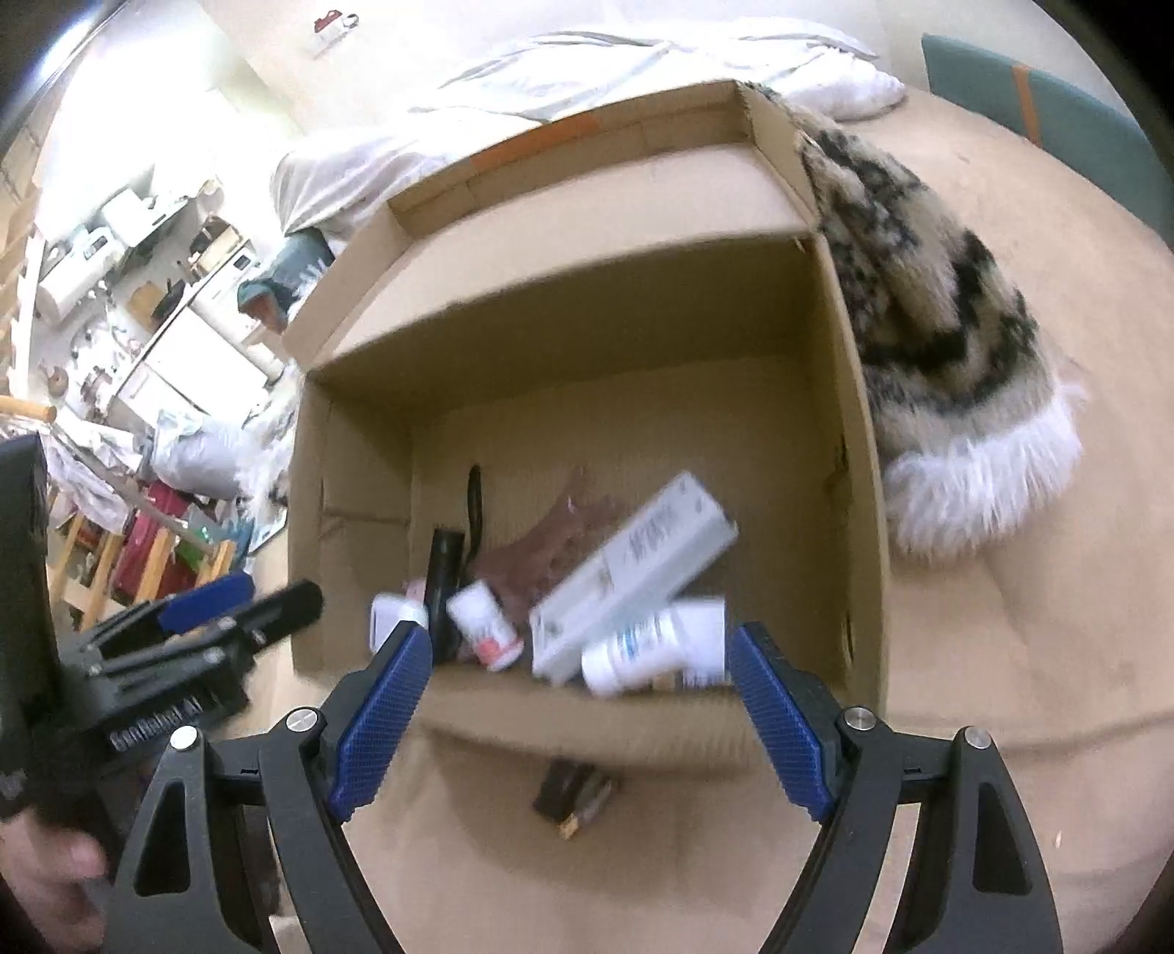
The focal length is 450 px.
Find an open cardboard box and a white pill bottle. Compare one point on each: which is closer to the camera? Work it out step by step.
Open cardboard box: pixel (858, 470), depth ≈ 12.9 cm
White pill bottle: pixel (483, 624), depth ≈ 24.4 cm
Comparison: 12.9 < 24.4
Closer: open cardboard box
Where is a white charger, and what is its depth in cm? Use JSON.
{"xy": [630, 573], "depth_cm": 20.6}
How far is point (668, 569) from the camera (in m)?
0.198
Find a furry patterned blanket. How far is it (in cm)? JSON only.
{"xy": [946, 352], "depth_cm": 18.3}
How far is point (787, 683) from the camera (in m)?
0.082
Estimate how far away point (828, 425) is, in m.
0.181
